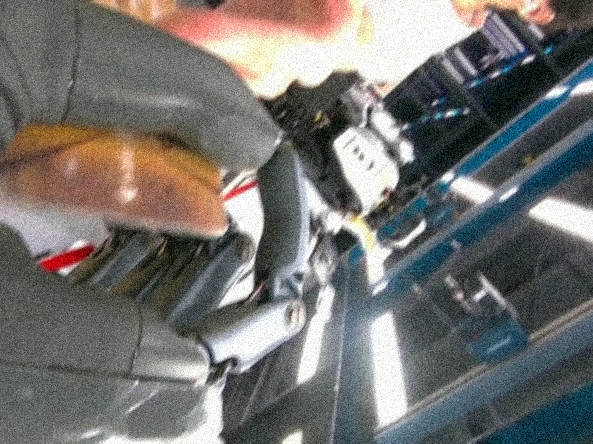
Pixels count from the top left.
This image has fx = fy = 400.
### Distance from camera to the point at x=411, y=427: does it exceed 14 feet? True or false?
False

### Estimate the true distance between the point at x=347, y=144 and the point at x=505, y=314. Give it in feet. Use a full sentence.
distance from the point at x=347, y=144 to the point at x=505, y=314 is roughly 3.5 feet

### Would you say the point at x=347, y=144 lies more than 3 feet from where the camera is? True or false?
True

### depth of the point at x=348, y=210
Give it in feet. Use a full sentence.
From the viewpoint of this photo, the point at x=348, y=210 is 6.5 feet away.

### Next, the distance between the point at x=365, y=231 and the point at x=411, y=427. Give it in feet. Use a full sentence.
The 3D distance between the point at x=365, y=231 and the point at x=411, y=427 comes to 3.5 feet.

